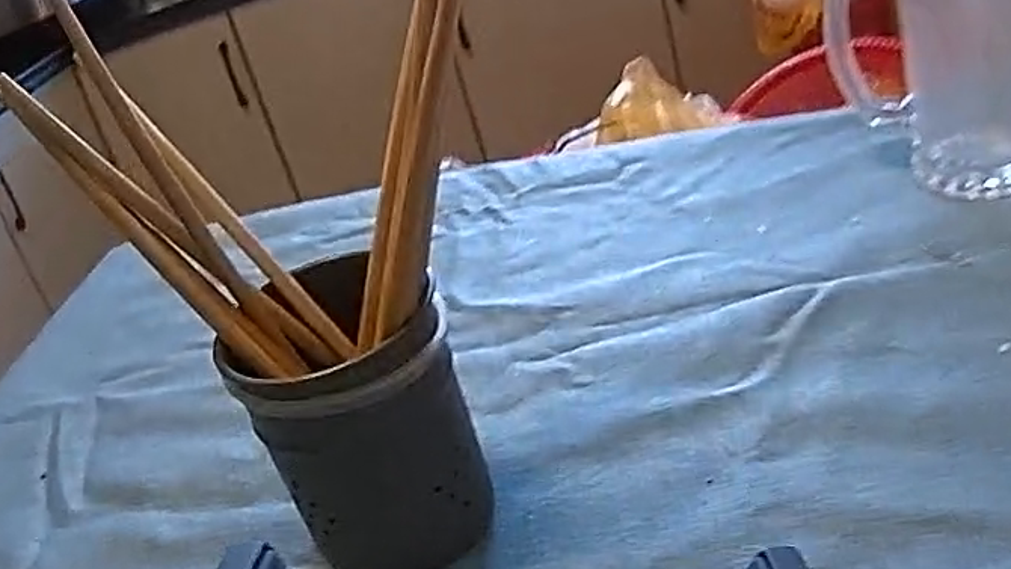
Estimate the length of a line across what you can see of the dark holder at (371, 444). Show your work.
True size ≈ 7.0 cm
Edge pixels: (278, 472), (469, 417)
Apparent size = √((469 − 278)² + (472 − 417)²) = 199 px
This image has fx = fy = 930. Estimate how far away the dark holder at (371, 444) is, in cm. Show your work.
Depth = focal length × true size ÷ apparent size = 930 × 7.0 ÷ 199 = 32.7 cm
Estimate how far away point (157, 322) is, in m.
0.574
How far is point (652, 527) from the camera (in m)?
0.330
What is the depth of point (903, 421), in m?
0.340
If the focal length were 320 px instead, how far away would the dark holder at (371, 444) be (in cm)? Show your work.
Depth = focal length × true size ÷ apparent size = 320 × 7.0 ÷ 199 = 11.3 cm
